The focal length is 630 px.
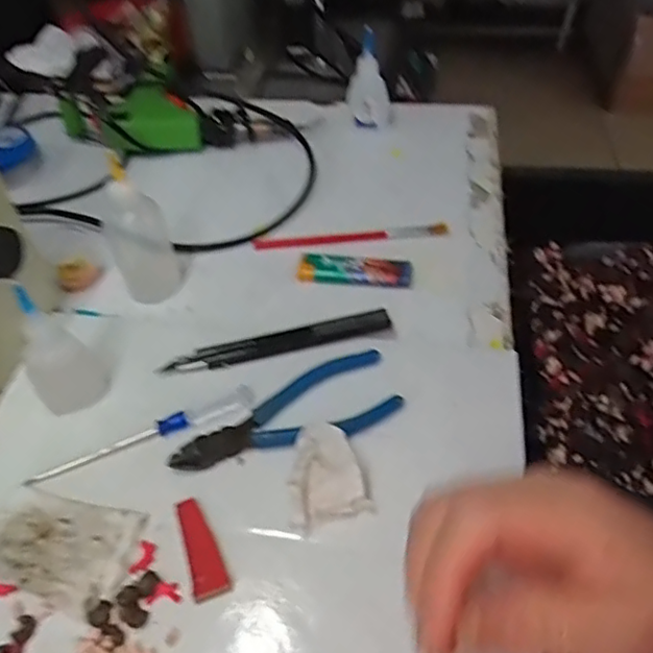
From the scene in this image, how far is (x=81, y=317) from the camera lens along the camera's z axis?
1.377 ft

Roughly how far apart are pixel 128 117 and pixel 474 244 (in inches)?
12.15

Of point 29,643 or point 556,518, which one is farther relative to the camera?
point 29,643

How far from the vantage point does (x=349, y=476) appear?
31.1cm

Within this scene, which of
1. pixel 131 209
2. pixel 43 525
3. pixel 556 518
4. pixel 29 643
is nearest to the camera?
pixel 556 518

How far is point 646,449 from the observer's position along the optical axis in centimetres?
54.0

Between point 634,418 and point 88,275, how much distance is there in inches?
18.72

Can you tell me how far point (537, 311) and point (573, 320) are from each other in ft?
0.116

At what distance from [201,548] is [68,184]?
358mm

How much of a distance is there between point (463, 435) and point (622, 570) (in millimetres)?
142

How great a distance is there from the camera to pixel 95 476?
1.095ft

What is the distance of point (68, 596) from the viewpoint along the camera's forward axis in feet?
0.952

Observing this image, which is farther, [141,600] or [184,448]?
[184,448]

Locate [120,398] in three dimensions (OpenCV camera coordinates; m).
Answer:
(-0.120, 0.042, 0.365)

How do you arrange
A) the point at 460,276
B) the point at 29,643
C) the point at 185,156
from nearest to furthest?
the point at 29,643
the point at 460,276
the point at 185,156

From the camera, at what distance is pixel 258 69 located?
733 millimetres

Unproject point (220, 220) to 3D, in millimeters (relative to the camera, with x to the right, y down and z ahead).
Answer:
(-86, -86, 506)

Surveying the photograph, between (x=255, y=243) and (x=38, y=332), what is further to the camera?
(x=255, y=243)

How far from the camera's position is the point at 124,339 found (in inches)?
15.96

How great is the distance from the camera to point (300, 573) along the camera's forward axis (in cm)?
29.8

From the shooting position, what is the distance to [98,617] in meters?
0.286

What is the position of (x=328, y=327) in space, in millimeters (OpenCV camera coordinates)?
(1, 0, 393)

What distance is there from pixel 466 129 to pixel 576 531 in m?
0.431
